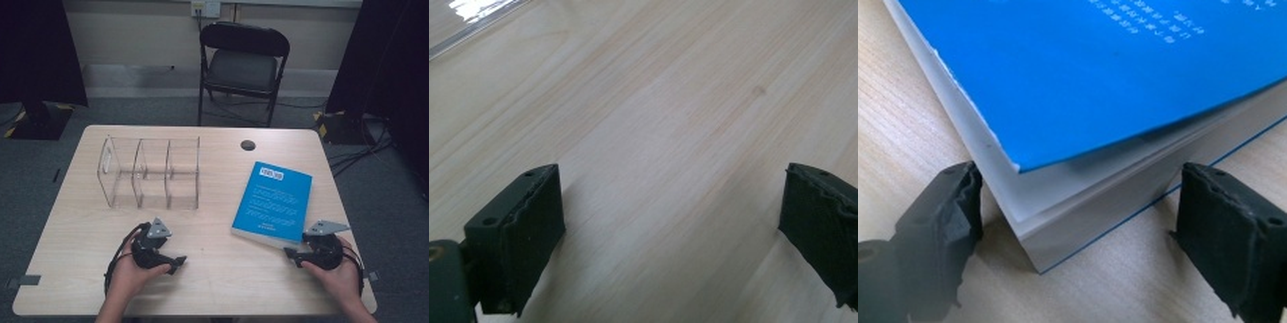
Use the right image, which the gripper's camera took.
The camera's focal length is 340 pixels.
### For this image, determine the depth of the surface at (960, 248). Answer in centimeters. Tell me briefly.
The surface at (960, 248) has a depth from the camera of 7.8cm.

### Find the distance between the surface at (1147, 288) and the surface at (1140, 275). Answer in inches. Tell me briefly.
Between the surface at (1147, 288) and the surface at (1140, 275), the distance is 0.2in.

